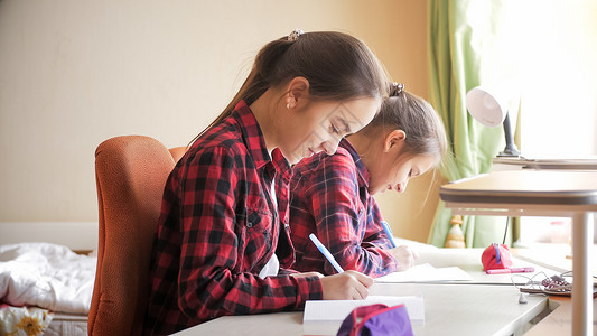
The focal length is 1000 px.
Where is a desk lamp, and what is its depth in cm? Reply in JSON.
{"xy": [492, 114], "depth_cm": 279.5}
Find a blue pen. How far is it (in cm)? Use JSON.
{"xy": [326, 253], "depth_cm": 200.8}
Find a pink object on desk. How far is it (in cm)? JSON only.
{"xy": [510, 270], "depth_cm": 221.3}
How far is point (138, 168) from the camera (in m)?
1.93
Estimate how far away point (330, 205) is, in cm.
222.0
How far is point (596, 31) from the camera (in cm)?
335.5
